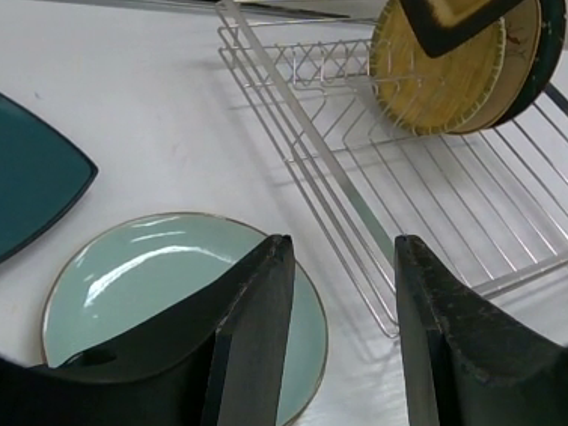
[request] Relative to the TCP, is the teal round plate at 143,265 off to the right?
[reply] no
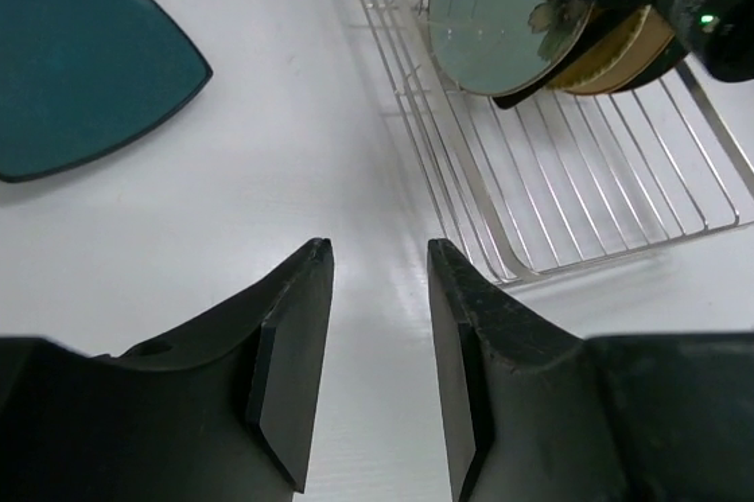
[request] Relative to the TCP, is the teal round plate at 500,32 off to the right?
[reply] yes
